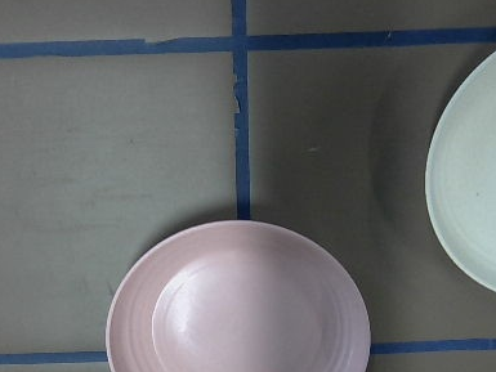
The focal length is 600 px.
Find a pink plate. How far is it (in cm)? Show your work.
Pixel: (237, 323)
Opposite edges: (107, 338), (369, 338)
Size in pixels = 369 - 107 = 262 px
Physical size ≈ 20.4 cm
Depth = focal length × physical size / size in pixels = 600 × 20.4 / 262 = 46.7 cm
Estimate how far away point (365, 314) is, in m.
0.459
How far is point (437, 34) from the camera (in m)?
0.408
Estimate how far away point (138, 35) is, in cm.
40.8
